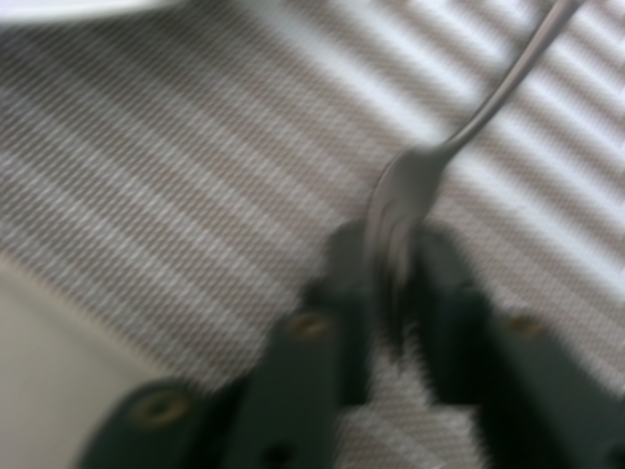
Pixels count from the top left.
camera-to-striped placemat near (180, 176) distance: 4.5 in
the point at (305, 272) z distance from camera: 4.5 in
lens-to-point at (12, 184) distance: 4.2 in
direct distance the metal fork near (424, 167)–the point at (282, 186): 1.7 in
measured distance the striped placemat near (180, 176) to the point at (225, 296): 1.3 in
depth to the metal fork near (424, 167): 4.9 in
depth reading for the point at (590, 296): 5.0 in
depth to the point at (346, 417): 4.2 in
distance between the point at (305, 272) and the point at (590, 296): 3.6 in
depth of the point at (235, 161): 4.7 in
